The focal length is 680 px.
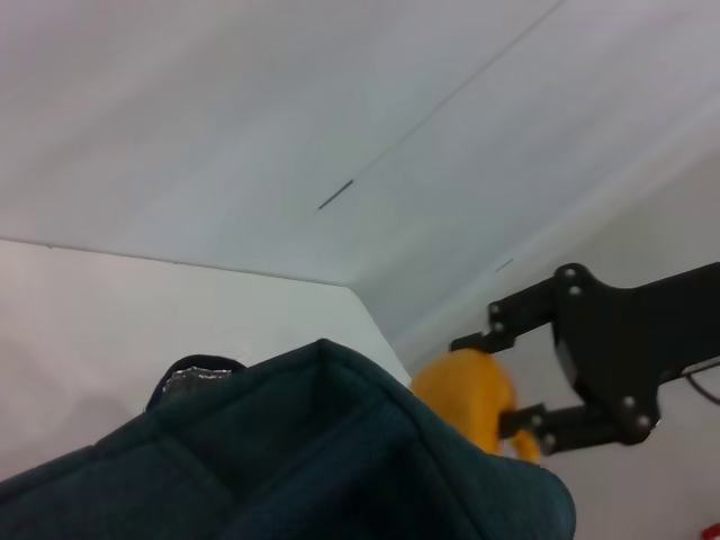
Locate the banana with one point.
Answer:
[473,393]

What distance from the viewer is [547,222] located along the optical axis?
3.944 ft

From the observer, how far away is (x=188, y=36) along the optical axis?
14.91 inches

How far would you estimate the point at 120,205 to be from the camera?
480mm

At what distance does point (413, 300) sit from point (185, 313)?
0.656 meters

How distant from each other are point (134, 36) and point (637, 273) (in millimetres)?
1358

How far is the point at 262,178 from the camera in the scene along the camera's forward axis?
54.9 centimetres

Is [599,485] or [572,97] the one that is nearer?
[572,97]

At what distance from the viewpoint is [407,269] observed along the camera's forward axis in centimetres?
99.8

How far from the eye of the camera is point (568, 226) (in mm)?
1329

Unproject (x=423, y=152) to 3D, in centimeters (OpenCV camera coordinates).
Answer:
(6.9, -11.9, 67.4)

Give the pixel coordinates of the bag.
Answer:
(304, 462)

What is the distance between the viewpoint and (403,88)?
54.8cm

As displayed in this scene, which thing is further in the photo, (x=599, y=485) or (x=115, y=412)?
(x=599, y=485)

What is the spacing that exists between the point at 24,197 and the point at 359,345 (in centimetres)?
46.6

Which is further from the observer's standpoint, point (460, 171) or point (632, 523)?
point (632, 523)

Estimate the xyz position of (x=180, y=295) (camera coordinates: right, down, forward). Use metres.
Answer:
(-0.144, 0.019, 0.571)

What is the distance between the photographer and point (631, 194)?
1374 millimetres

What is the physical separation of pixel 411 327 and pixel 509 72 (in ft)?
2.528
